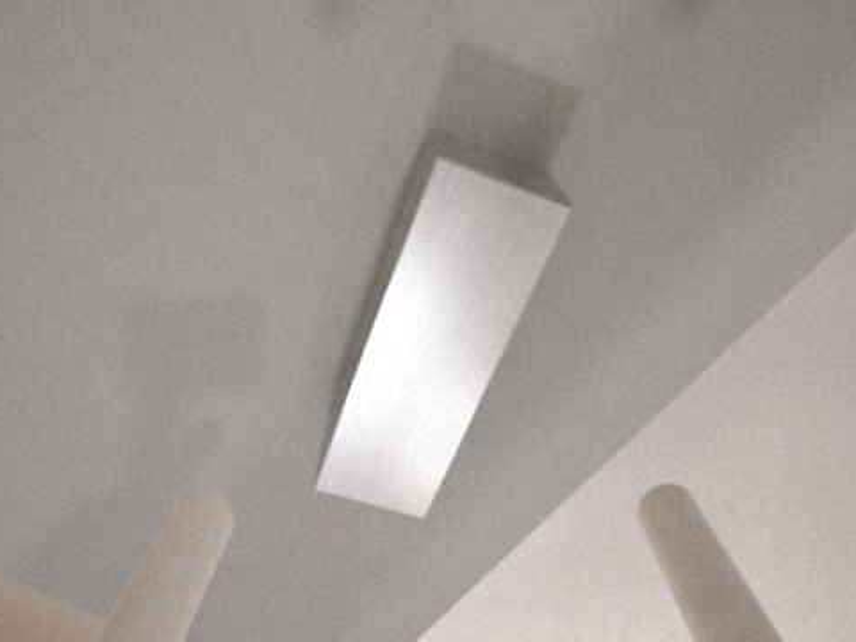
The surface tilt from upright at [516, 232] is 90°.
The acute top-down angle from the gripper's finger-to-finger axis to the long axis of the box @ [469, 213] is 69°.
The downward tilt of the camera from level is 64°.
